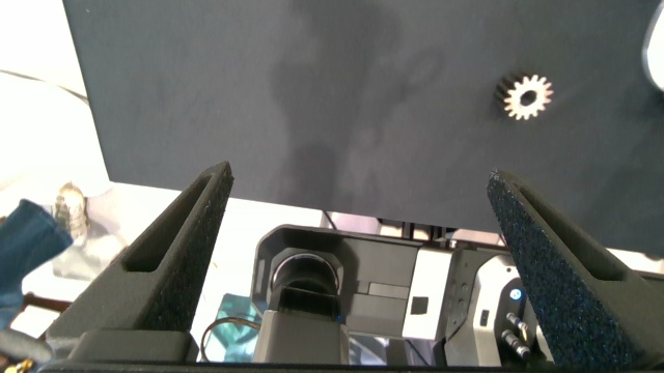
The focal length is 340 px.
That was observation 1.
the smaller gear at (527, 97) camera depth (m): 0.314
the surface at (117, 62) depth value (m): 0.321
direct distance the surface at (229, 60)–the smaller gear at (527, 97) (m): 0.283
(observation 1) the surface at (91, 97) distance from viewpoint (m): 0.339
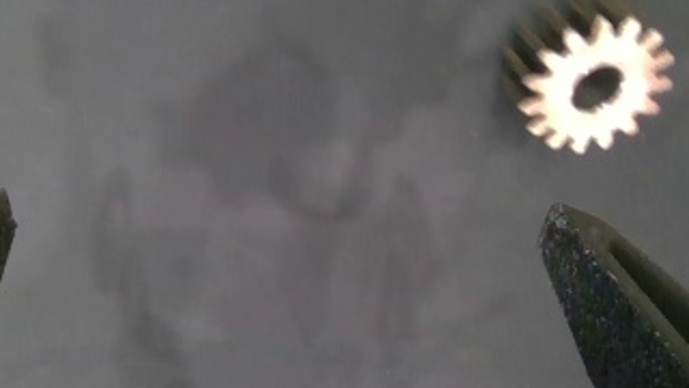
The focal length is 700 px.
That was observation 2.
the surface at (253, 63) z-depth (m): 0.227
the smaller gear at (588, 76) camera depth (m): 0.230
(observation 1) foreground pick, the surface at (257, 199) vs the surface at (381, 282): surface at (257, 199)
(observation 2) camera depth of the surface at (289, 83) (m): 0.233
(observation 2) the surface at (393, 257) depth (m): 0.279
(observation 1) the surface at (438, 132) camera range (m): 0.352
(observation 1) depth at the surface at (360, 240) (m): 0.479
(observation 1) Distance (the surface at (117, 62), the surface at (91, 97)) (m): 0.052
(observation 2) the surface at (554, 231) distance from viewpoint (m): 0.128
